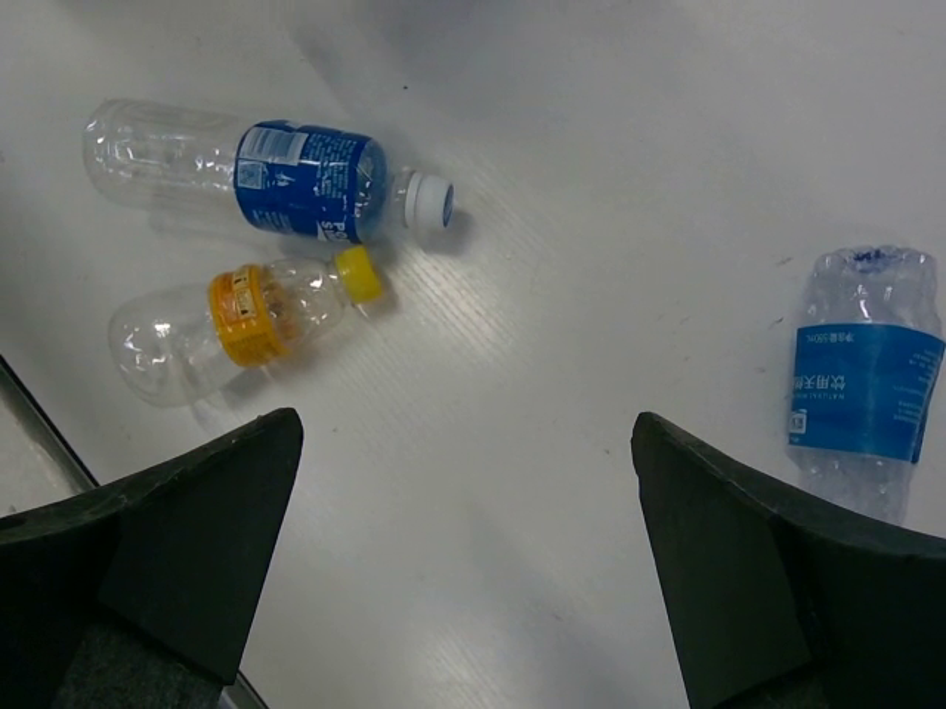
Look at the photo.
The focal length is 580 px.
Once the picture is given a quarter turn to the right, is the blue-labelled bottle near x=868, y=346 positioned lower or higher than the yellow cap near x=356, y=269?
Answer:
lower
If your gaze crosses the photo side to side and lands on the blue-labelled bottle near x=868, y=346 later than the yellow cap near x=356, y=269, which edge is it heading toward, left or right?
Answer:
right
